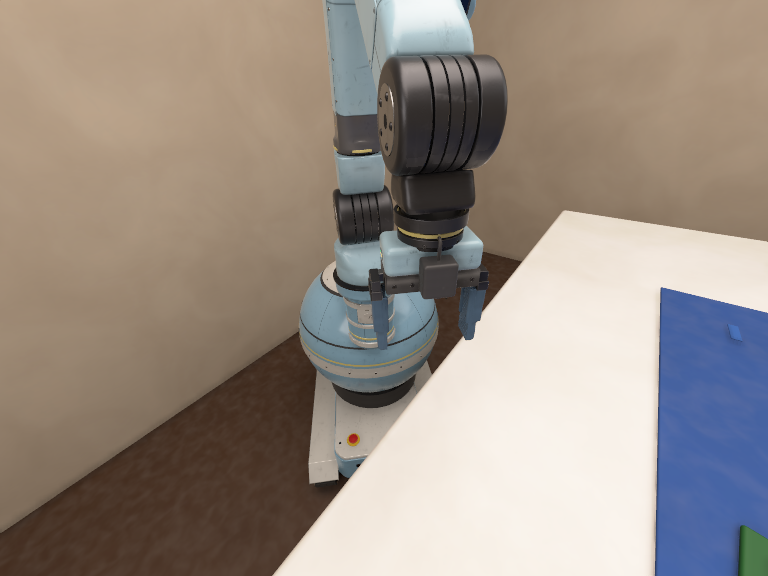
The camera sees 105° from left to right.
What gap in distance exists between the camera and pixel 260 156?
134.4 cm

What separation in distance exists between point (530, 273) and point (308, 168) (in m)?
1.22

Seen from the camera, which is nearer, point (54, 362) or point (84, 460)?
point (54, 362)

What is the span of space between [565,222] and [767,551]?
1.16 m

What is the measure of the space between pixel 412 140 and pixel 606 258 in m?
1.09

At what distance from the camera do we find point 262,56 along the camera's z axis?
122.1 cm

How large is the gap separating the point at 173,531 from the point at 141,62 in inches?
62.08

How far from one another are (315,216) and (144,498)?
4.721 ft

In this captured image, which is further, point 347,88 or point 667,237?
point 667,237

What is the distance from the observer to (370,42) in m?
0.26

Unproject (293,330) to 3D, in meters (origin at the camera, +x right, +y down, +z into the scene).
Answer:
(-0.568, 0.267, 1.847)

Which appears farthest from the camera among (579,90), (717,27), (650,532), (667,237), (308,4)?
(579,90)

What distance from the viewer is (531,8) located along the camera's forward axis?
70.64 inches

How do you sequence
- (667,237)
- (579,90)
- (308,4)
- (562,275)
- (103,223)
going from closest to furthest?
(562,275) → (103,223) → (667,237) → (308,4) → (579,90)

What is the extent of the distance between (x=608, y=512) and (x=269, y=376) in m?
1.51

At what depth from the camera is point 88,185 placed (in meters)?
0.94

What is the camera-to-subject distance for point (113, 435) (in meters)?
1.23

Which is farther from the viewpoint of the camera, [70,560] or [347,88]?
[70,560]

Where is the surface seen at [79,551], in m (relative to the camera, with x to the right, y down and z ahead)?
(-1.022, 0.885, 0.988)

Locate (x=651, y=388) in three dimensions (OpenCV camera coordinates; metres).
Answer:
(0.517, 0.194, 0.569)

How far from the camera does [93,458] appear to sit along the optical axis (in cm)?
119.4

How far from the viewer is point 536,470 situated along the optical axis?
17.87 inches

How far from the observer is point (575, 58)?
69.85 inches
